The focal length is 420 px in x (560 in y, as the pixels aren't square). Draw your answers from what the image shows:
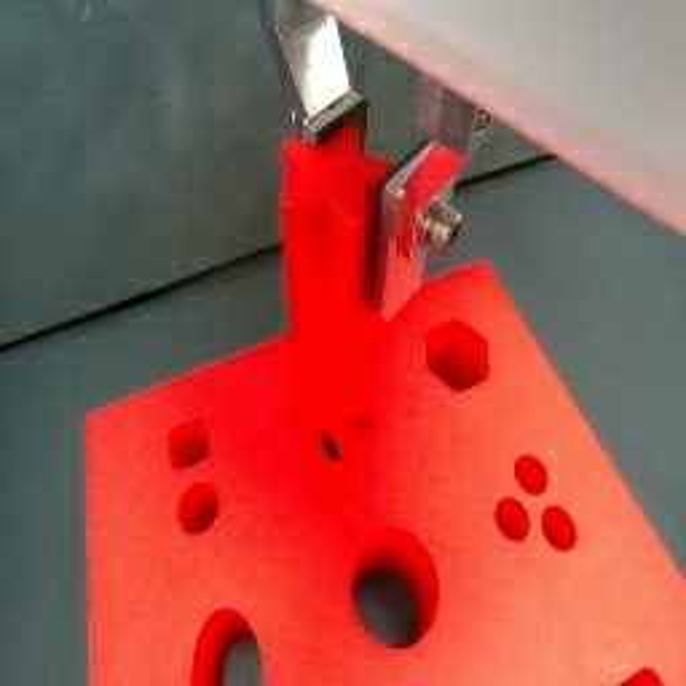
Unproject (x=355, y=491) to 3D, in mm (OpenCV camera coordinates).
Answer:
(9, 49, 187)

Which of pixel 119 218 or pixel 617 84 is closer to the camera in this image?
pixel 617 84

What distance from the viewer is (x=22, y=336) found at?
27.9 centimetres

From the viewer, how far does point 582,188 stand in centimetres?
36.0

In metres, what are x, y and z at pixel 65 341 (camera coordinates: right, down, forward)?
(-0.185, -0.002, 0.285)

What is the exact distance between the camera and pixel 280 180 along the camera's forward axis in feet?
1.01

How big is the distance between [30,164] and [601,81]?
31.7cm

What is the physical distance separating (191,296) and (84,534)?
13.4 cm

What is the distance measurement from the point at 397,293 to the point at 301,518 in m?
0.09

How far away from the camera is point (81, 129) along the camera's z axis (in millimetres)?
271

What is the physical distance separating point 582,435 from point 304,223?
16.0cm

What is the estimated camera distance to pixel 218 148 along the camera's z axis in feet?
0.97

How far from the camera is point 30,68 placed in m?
0.26

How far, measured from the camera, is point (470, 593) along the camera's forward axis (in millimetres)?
167

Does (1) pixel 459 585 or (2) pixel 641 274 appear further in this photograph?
(2) pixel 641 274

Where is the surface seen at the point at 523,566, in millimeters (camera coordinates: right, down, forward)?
(78, 68, 172)

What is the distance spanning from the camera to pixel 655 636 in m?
0.16

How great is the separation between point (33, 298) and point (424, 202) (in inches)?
11.03

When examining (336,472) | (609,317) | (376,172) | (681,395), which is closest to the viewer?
(376,172)

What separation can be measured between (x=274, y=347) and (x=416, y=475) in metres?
0.09

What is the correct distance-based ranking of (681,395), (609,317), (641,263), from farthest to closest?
1. (641,263)
2. (609,317)
3. (681,395)

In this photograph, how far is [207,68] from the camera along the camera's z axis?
0.28 meters

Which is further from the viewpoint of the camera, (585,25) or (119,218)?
(119,218)
